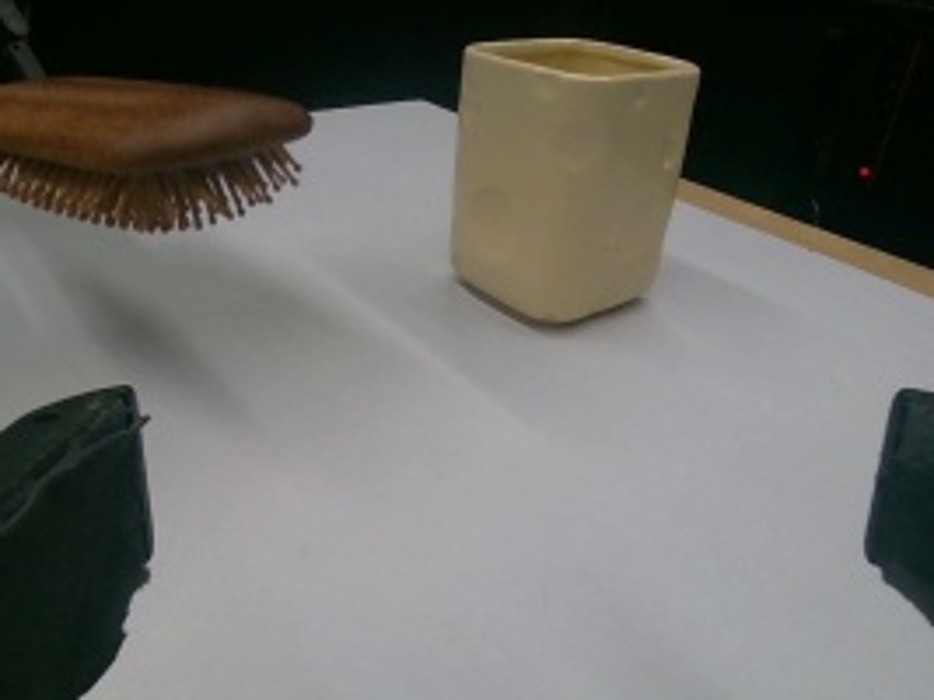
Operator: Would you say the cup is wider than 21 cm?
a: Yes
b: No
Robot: b: No
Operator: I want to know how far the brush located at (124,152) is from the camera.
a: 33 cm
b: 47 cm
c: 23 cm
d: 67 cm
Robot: c: 23 cm
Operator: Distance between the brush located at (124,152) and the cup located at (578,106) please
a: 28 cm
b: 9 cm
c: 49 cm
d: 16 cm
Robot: d: 16 cm
